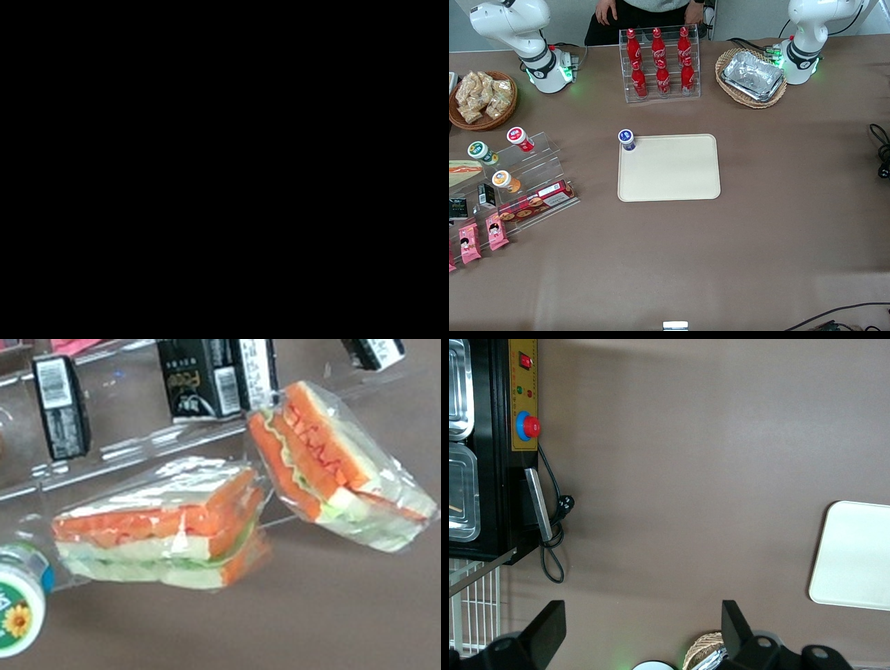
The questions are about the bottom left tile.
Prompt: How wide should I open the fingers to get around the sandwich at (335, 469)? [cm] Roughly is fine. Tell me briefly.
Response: About 7 centimeters.

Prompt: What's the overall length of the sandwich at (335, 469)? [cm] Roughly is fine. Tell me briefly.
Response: I'd put the sandwich at (335, 469) at 14 centimeters.

